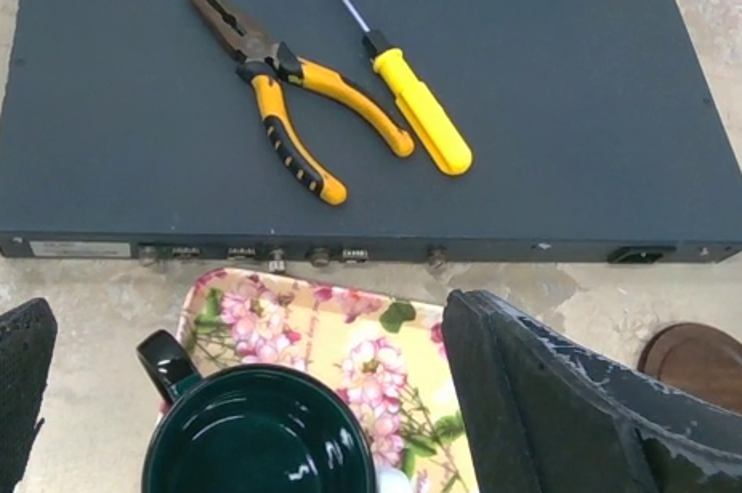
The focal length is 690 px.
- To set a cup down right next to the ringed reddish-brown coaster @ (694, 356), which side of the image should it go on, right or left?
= right
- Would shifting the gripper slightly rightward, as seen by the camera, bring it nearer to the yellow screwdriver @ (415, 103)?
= yes
